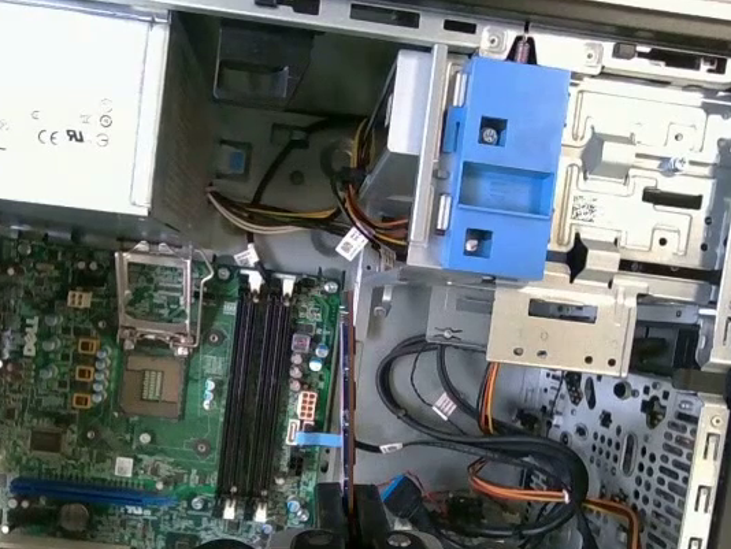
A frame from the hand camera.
Operator: What does the blue bracket at pixel [504, 163] measure lengthwise?
Robot: ~8.2cm
Operator: Width across the blue bracket at pixel [504, 163], please.
Robot: ~4.5cm
Operator: Give me the depth of the blue bracket at pixel [504, 163].
Robot: ~20.9cm
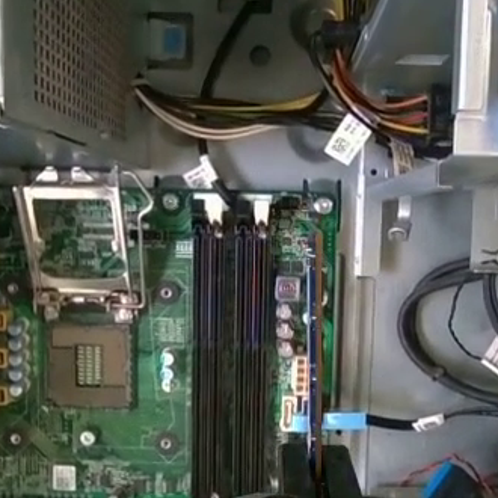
Operator: Width across the CPU socket at pixel [89, 362], please.
Robot: ~4.1cm
Operator: Give me the depth of the CPU socket at pixel [89, 362].
Robot: ~29.0cm
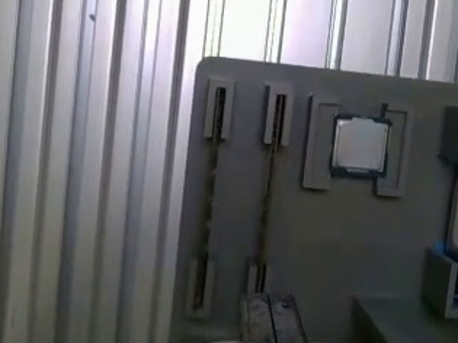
Operator: Width across the chip at pixel [358, 146], please.
Robot: ~3.4cm
Operator: Give me the depth of the chip at pixel [358, 146].
Robot: ~35.3cm
